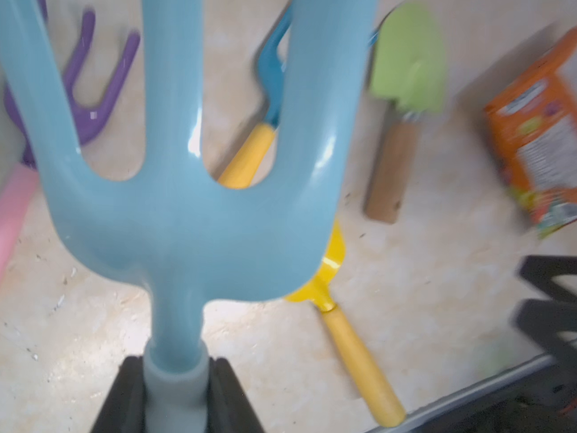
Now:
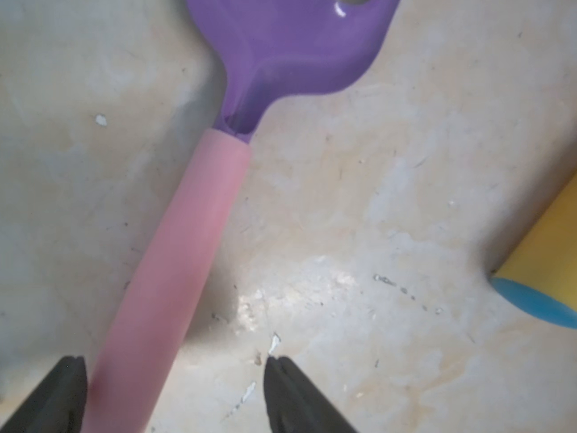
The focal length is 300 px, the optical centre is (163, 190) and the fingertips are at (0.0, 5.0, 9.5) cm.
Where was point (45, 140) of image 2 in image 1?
out of view
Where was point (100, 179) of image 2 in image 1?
out of view
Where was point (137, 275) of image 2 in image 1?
out of view
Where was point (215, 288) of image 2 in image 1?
[37, 241]
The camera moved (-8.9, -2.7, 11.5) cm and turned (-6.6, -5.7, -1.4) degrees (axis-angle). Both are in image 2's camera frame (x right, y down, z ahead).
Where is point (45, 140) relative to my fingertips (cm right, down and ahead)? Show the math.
In image 1: out of view, so can't triangulate
Estimated depth ≈ 10.0 cm
Right of the camera ≈ -3.9 cm
Down from the camera ≈ -1.5 cm
Offset = (right, down, depth) − fingertips = (-3.9, -1.5, 10.0) − (0.0, 5.0, 9.5) = (-3.9, -6.5, 0.5) cm
Between the fingers? no
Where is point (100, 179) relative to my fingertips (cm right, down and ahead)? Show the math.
In image 1: out of view, so can't triangulate
Estimated depth ≈ 10.3 cm
Right of the camera = (x − centre x) × depth ÷ focal length = (100 − 163) × 10.3 ÷ 300 = -2.2 cm
Down from the camera = (y − centre y) × depth ÷ focal length = (179 − 190) × 10.3 ÷ 300 = -0.4 cm
Offset = (right, down, depth) − fingertips = (-2.2, -0.4, 10.3) − (0.0, 5.0, 9.5) = (-2.2, -5.4, 0.8) cm
Between the fingers? no
